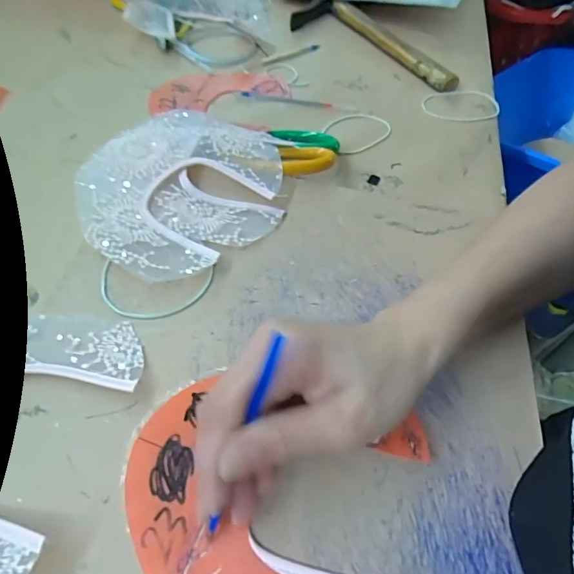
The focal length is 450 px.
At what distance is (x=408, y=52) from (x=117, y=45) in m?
0.332

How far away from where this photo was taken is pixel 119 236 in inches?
11.90

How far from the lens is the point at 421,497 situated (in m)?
0.226

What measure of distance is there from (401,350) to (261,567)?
11.7cm

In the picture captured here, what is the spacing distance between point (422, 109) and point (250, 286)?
1.024 ft

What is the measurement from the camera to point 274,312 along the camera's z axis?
287 mm

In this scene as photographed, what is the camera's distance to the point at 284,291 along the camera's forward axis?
0.298 meters

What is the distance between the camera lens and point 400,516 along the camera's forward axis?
0.724 ft

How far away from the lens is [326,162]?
0.364m

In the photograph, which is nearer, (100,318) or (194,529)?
(194,529)

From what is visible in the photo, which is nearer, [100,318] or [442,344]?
[442,344]

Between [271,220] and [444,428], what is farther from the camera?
[271,220]

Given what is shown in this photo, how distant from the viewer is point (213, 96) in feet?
1.548

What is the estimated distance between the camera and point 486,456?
9.50 inches

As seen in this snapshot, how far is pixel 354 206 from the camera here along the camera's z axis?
352mm

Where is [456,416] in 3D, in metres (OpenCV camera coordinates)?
(0.096, 0.073, 0.255)

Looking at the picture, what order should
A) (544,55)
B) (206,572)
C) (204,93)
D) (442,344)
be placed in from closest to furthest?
1. (206,572)
2. (442,344)
3. (204,93)
4. (544,55)

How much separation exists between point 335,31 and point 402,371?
51.2cm

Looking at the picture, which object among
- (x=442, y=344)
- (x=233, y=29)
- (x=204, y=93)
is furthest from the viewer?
(x=233, y=29)

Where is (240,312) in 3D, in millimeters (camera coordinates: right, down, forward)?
(-30, 16, 286)

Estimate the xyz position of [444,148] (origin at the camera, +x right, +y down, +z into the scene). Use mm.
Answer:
(155, -137, 443)

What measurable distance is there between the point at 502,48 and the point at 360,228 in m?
0.800

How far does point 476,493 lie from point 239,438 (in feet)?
0.437
